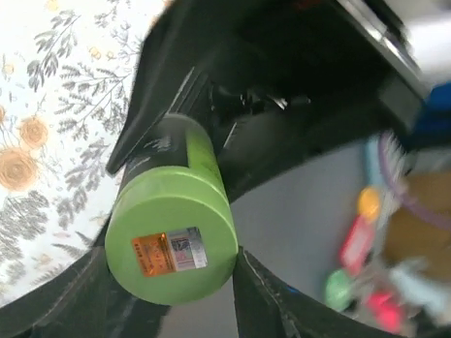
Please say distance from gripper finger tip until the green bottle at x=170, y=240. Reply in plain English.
The Euclidean distance from the gripper fingertips to the green bottle at x=170, y=240 is 1.5 cm.
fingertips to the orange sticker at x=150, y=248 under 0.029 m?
yes
